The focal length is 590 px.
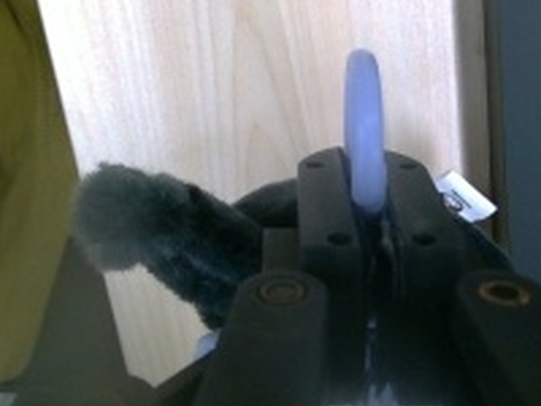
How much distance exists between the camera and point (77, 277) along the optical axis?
314 mm

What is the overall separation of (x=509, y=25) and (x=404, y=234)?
135 mm

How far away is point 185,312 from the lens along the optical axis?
9.48 inches

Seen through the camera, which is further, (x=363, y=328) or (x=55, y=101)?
(x=55, y=101)

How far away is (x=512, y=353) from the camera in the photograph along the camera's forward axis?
0.198ft

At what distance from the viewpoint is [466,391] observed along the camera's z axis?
0.073m

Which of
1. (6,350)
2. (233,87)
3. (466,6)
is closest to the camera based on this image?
(466,6)

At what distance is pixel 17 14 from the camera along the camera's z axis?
276 millimetres

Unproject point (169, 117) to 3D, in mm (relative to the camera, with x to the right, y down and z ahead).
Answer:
(-36, -31, 215)

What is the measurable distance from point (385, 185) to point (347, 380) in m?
0.033

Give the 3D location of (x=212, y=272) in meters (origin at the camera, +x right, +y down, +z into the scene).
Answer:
(-0.009, 0.011, 0.097)

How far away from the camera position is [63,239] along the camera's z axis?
30.8 cm

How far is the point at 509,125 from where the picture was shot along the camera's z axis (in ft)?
0.639

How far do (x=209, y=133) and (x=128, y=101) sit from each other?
0.104 ft

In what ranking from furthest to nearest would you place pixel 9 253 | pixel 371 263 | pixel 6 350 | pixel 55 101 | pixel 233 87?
1. pixel 6 350
2. pixel 9 253
3. pixel 55 101
4. pixel 233 87
5. pixel 371 263

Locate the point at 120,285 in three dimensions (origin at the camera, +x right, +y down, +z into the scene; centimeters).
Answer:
(-6.0, 3.3, 24.2)

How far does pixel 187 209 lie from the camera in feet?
0.315

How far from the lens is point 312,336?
0.211 ft

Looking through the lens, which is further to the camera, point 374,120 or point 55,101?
point 55,101

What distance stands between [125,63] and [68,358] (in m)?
0.199

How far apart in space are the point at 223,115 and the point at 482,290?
153mm

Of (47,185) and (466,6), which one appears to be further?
(47,185)

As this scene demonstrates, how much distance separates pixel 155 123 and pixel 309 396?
173mm
